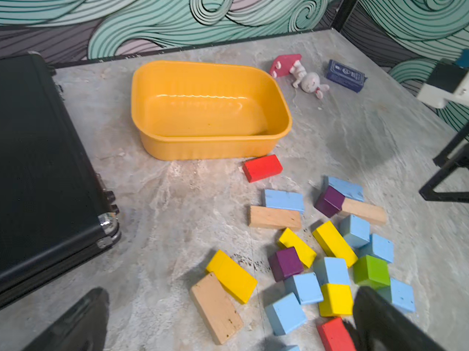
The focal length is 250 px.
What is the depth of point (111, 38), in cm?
50.0
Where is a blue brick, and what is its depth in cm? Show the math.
Location: (285, 311)
Edge pixels: (270, 323), (300, 306)
Apparent span = √((300 - 270)² + (323 - 306)²) = 34 px
True span ≈ 3.9 cm
Depth = focal length × true span / apparent span = 250 × 3.9 / 34 = 28.7 cm
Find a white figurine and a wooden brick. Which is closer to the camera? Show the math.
White figurine: at (309, 79), depth ≈ 53.4 cm
Wooden brick: at (214, 304), depth ≈ 26.1 cm
Compare the depths: 26.1 < 53.4
Answer: wooden brick
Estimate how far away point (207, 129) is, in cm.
43.1
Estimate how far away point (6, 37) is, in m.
0.410
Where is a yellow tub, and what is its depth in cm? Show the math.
Location: (209, 110)
Edge pixels: (211, 64), (211, 158)
Apparent span = 158 - 64 = 94 px
True span ≈ 16.4 cm
Depth = focal length × true span / apparent span = 250 × 16.4 / 94 = 43.6 cm
